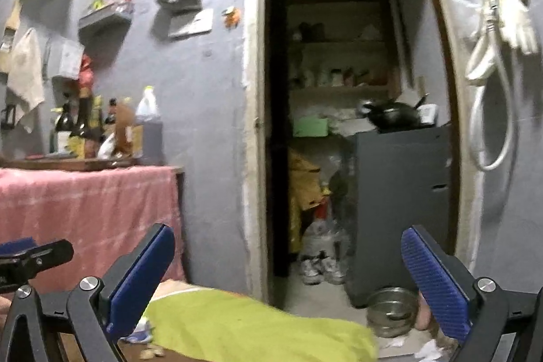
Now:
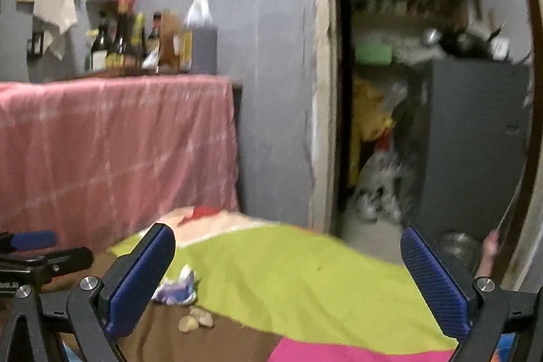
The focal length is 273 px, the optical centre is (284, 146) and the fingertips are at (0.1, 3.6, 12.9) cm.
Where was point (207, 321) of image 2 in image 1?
[160, 352]
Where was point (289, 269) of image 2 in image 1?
[217, 320]
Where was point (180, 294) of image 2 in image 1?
[140, 335]
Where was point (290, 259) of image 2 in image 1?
[219, 313]
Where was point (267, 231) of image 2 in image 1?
[203, 294]
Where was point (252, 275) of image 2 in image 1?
[190, 324]
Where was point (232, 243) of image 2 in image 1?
[176, 302]
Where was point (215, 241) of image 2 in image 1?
[163, 301]
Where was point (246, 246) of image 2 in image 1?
[186, 305]
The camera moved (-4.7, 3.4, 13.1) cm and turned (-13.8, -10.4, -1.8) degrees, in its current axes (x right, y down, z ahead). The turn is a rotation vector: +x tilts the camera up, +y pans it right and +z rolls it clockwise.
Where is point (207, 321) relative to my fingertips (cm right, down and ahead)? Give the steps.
Match in image 1: (160, 352)
Lens distortion: too large to triangulate
Depth ≈ 20.8 cm
Right of the camera ≈ -7.2 cm
Down from the camera ≈ 16.2 cm
Offset = (right, down, depth) - fingertips = (-7.2, 16.2, 20.8) - (0.1, 3.6, 12.9) = (-7.3, 12.6, 7.9) cm
Would the fingertips close on that exact spot? no
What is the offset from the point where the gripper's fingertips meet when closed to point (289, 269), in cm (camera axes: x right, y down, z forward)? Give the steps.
Match in image 1: (217, 320)
Lens distortion: too large to triangulate
Depth ≈ 29.9 cm
Right of the camera ≈ 0.6 cm
Down from the camera ≈ 14.5 cm
Offset = (right, down, depth) - fingertips = (0.6, 14.5, 29.9) - (0.1, 3.6, 12.9) = (0.5, 10.9, 17.0) cm
Would the fingertips close on that exact spot? no
